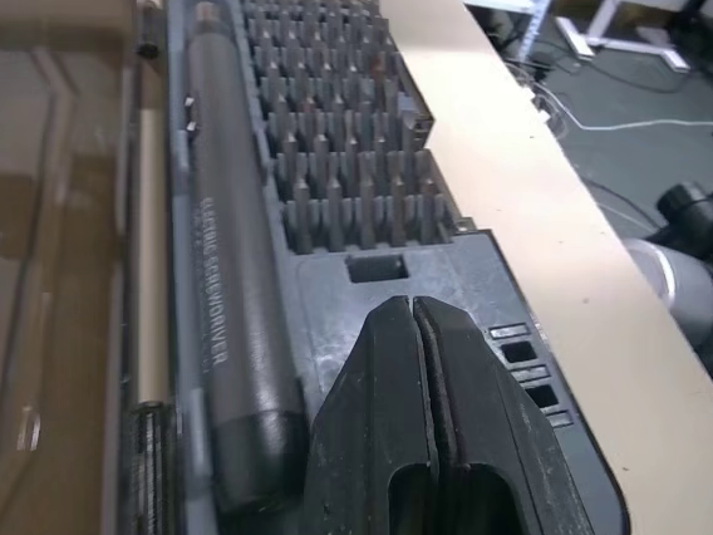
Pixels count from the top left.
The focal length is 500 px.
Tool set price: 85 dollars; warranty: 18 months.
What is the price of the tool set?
85 dollars
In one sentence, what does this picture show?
A black gripper is positioned over a dark case that holds an electric screwdriver and rows of screwdriver bits.
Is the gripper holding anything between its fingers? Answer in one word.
No
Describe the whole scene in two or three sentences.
An open tool case with a dark grey electric screwdriver and several rows of metal bits lies on a pale surface, with the closed tips of a black gripper in front of it. On the left is a shiny brownish surface with blurry reflections. Beyond the pale surface on the right, a grey floor with loose cables and white metal legs can be seen.
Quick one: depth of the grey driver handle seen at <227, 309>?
Approximately 98 mm.
